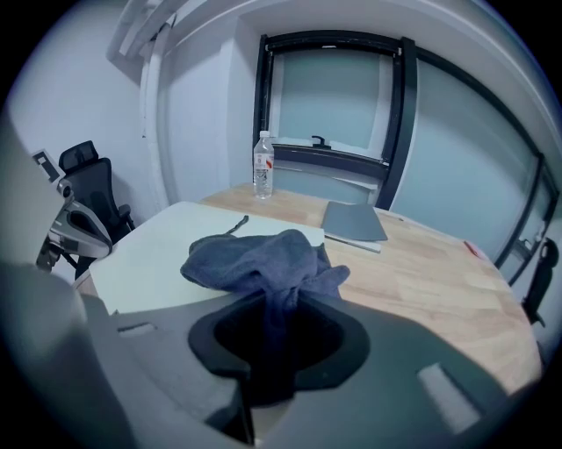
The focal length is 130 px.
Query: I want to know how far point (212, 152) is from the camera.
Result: Approximately 71.7 centimetres.
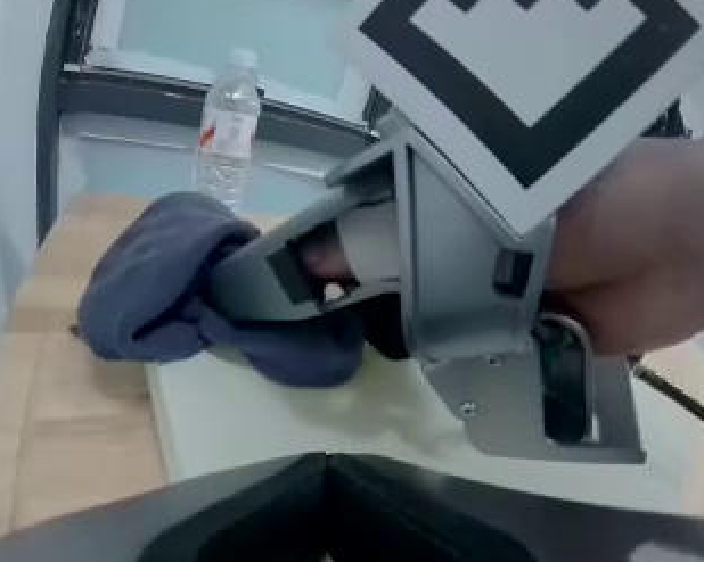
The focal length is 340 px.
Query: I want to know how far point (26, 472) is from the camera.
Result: Approximately 10.6 centimetres.
